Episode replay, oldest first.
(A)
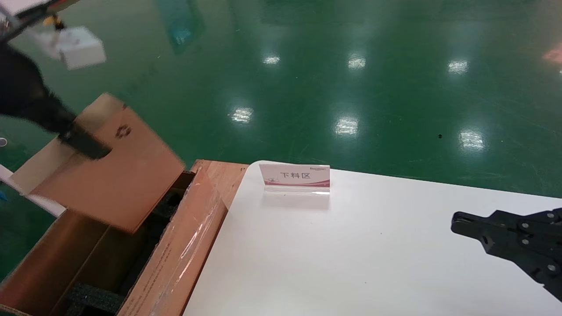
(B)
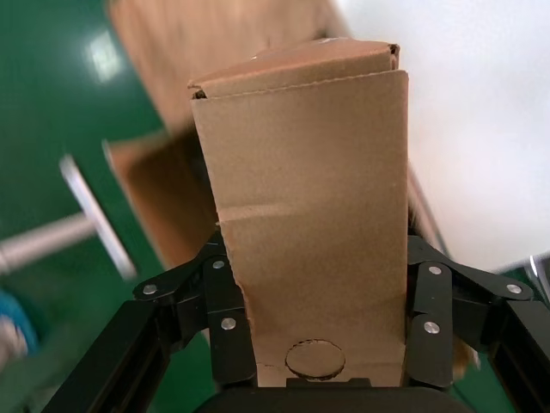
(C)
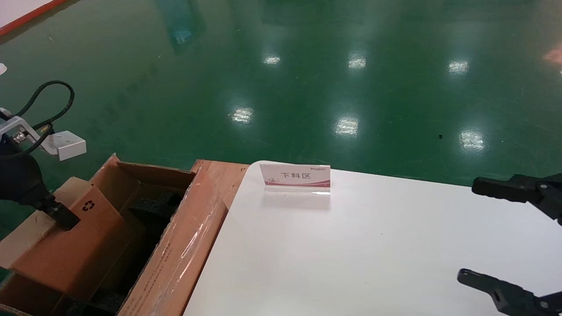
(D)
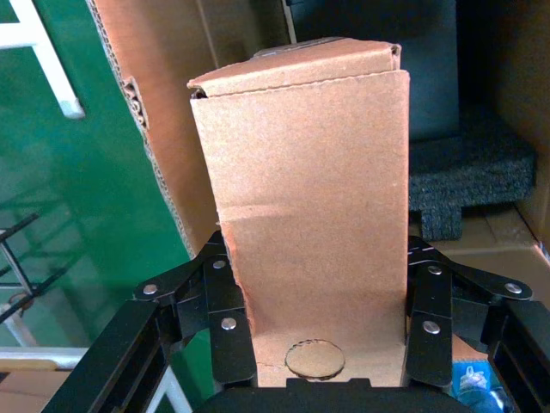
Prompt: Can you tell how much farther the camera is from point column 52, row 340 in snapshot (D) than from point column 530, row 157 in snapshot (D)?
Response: around 150.7 cm

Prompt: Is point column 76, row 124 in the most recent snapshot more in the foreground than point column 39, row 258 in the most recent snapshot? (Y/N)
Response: Y

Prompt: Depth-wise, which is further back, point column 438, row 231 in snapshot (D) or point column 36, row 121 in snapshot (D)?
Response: point column 36, row 121 in snapshot (D)

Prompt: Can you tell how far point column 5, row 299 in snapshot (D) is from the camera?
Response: around 169.7 cm

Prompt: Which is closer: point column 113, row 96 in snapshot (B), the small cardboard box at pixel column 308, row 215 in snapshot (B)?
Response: the small cardboard box at pixel column 308, row 215 in snapshot (B)

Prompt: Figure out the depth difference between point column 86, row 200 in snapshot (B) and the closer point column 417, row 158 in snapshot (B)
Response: around 13.4 cm

